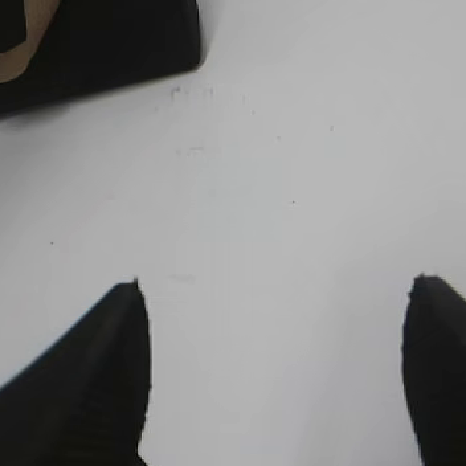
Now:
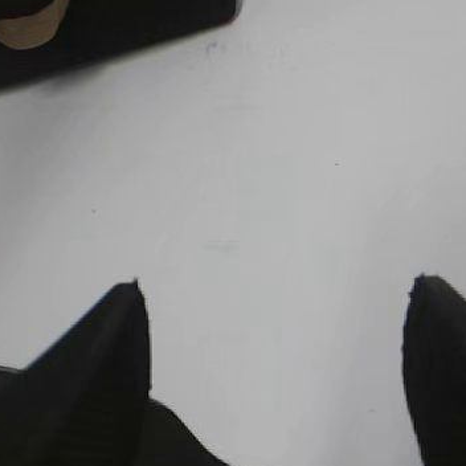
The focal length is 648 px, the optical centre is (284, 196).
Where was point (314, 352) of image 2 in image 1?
[271, 379]
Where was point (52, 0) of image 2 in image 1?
[24, 38]
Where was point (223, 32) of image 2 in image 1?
[187, 78]
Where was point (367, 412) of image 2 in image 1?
[322, 437]
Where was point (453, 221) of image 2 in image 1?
[405, 255]
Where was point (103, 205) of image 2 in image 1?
[65, 237]
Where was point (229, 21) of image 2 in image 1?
[194, 68]
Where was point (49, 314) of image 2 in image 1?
[4, 342]
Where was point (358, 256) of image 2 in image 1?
[315, 287]
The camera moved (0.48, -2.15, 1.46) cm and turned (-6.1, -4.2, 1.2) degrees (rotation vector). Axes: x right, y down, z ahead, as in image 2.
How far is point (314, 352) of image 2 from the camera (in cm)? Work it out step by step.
In image 1: (271, 379)
Lens distortion: small
Without the rotation = (271, 379) rotated by (6.1, 4.2, -1.2) degrees = (321, 306)
Parallax in y = 306 − 352 = -46 px
Pixels from centre = 306 − 196 = 110 px
Depth = (focal length × move down − pixels from centre × move ahead) / parallax = (648 × (-2.15) − 110 × 1.46) / (-46) = (-1393.2 − 160.6) / (-46) = -1553.8 / (-46) = 33.8 cm
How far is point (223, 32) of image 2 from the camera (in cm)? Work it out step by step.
In image 1: (187, 78)
Lens distortion: small
Without the rotation = (187, 78) rotated by (6.1, 4.2, -1.2) degrees = (230, 8)
Parallax in y = 8 − 32 = -24 px
Pixels from centre = 8 − 196 = -188 px
Depth = (focal length × move down − pixels from centre × move ahead) / parallax = (648 × (-2.15) − (-188) × 1.46) / (-24) = (-1393.2 − (-274.48)) / (-24) = -1118.72 / (-24) = 46.6 cm
